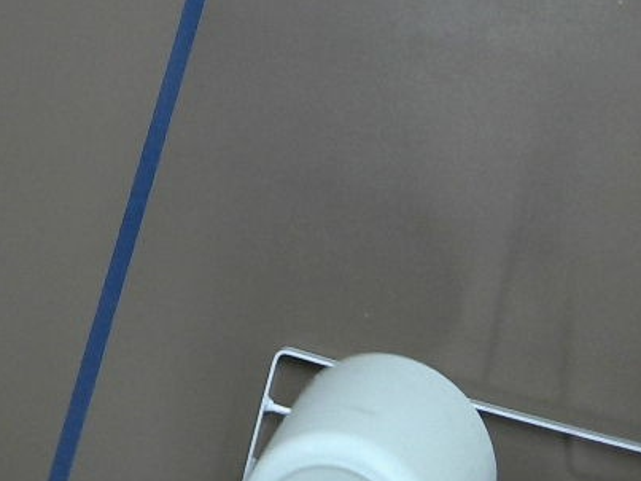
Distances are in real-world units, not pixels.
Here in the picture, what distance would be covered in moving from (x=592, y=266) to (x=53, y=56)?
0.29 metres

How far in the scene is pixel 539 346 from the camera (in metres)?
0.36

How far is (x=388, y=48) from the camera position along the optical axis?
1.191 ft

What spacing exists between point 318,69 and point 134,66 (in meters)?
0.10

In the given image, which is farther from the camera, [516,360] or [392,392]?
[516,360]

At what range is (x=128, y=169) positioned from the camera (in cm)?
36.7

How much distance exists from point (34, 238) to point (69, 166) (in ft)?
0.14

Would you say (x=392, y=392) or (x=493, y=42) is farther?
(x=493, y=42)

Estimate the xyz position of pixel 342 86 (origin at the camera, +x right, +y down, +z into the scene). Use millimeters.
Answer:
(11, -76, 364)

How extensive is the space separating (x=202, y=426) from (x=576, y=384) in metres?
0.18

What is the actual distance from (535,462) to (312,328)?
0.384 ft

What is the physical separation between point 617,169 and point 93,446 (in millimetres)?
286

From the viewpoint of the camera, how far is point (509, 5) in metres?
0.36

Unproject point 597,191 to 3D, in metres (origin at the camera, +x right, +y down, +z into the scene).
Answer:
(0.129, -0.023, 0.358)

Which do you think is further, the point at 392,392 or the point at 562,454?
the point at 562,454

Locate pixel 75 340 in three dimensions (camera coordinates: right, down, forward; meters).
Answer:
(-0.123, 0.050, 0.366)

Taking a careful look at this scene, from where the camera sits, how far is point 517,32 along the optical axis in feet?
1.18

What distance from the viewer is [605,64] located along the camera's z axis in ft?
1.18

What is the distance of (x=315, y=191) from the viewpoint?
0.36 meters

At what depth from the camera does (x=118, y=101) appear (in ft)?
1.21

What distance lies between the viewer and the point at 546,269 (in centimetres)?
35.8
